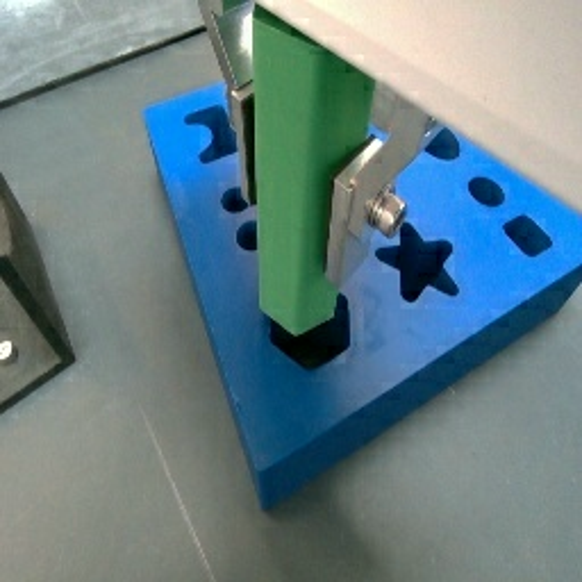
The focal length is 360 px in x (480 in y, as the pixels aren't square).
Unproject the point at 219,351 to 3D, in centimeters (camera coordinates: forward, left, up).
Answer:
(17.1, 3.1, -2.2)

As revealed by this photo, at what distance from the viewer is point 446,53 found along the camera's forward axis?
6.4 centimetres

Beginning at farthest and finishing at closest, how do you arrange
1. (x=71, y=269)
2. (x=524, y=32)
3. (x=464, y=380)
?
1. (x=71, y=269)
2. (x=464, y=380)
3. (x=524, y=32)

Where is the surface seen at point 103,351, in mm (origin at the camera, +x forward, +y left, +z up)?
(228, 117, -29)

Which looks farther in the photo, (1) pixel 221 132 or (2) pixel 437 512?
(1) pixel 221 132

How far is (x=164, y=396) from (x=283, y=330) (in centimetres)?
7.7

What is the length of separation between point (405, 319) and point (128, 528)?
6.39 inches

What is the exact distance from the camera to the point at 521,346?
0.23m

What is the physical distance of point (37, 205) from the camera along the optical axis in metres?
0.29

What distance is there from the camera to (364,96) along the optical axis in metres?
0.11

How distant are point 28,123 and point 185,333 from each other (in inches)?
10.34

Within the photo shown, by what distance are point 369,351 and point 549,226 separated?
0.447ft

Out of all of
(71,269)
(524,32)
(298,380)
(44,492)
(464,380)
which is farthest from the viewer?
(71,269)

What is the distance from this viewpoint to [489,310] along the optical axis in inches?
7.24

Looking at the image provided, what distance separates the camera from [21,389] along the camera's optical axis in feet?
0.68

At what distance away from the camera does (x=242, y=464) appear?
19.5 centimetres

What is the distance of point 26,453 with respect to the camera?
0.20 m

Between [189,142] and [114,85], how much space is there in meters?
0.20

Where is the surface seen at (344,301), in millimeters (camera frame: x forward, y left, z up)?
(189, -32, -4)

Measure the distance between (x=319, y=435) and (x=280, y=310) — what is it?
0.04 m

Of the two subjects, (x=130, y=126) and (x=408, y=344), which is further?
(x=130, y=126)

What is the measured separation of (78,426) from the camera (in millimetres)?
204

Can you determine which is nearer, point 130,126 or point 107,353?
point 107,353
